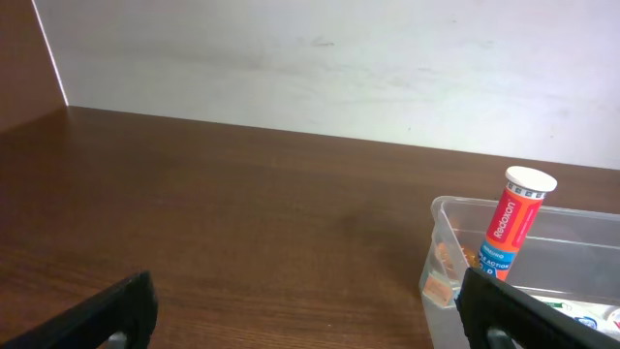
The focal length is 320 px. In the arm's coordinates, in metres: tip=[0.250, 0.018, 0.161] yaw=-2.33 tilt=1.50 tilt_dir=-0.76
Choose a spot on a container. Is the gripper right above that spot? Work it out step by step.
Container: at (565, 268)
Going straight down, the gripper lands: below the image
Gap right in the image ≈ 0.268 m
Gap up in the image ≈ 0.159 m
Image right, in the arm's axes = (cos(yaw), sin(yaw)) = (cos(-2.33), sin(-2.33)) = (-0.688, -0.725)
Image up, in the arm's axes = (-sin(yaw), cos(yaw)) = (0.725, -0.688)
Move = gap right × image right + gap up × image up = 0.268 × (-0.688, -0.725) + 0.159 × (0.725, -0.688) = (-0.069, -0.304) m
Goal = tip + move = (0.250, 0.018) + (-0.069, -0.304) = (0.181, -0.286) m
Length of the move = √((-0.069)² + (-0.304)²) = 0.312 m
Lined up (within 0.02 m)? 0.312 ≥ 0.02, so no
